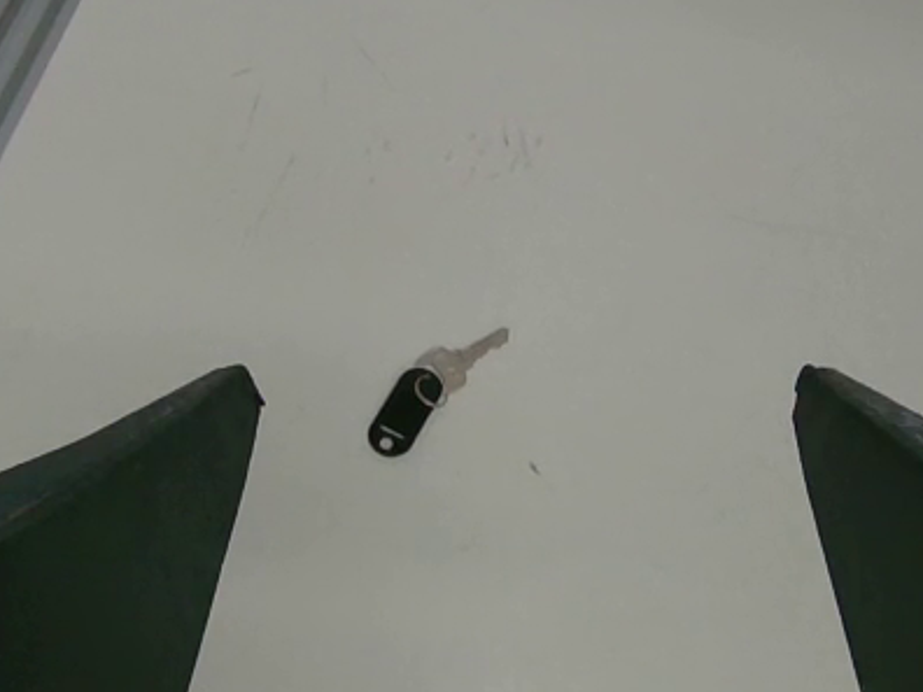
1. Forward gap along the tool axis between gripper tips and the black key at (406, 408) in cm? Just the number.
14.7
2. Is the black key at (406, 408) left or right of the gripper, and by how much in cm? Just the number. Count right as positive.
-5.8
